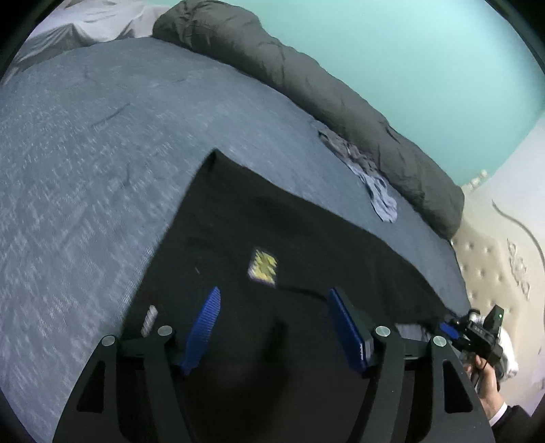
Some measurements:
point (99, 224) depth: 13.9 cm
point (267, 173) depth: 32.6 cm
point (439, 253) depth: 80.1 cm
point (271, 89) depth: 60.7 cm
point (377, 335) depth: 7.2 cm
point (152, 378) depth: 4.7 cm
